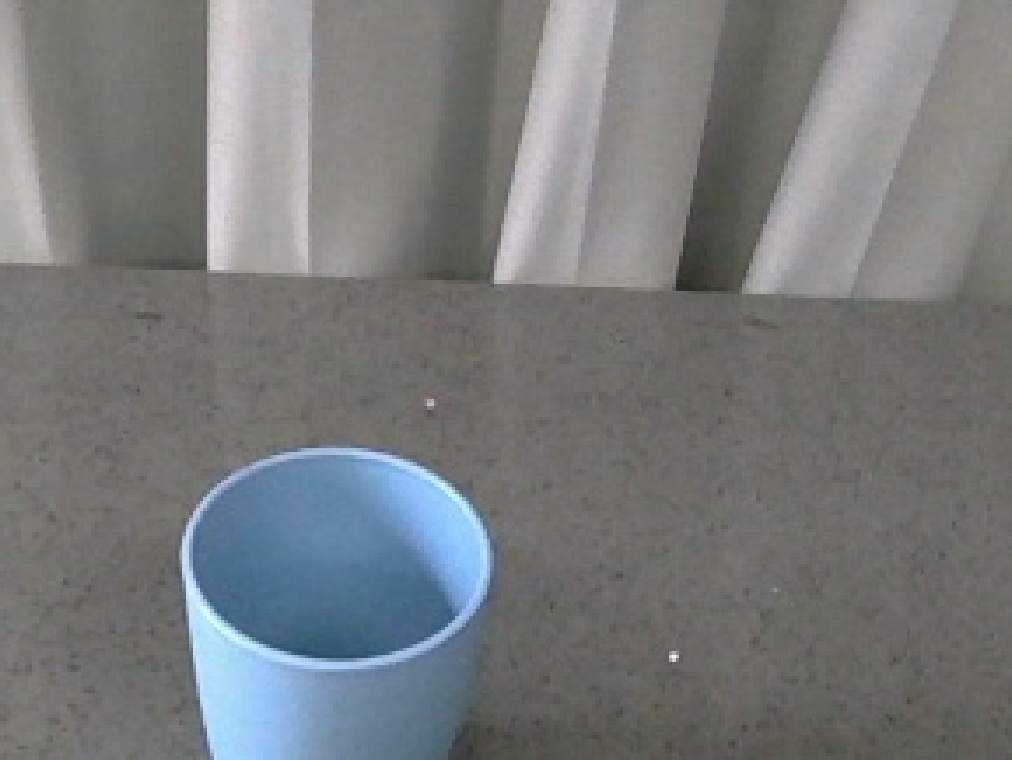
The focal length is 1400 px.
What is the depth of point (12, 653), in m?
0.46
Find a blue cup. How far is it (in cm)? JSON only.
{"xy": [334, 565], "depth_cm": 40.0}
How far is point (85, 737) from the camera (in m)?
0.43
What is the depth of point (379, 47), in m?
0.60
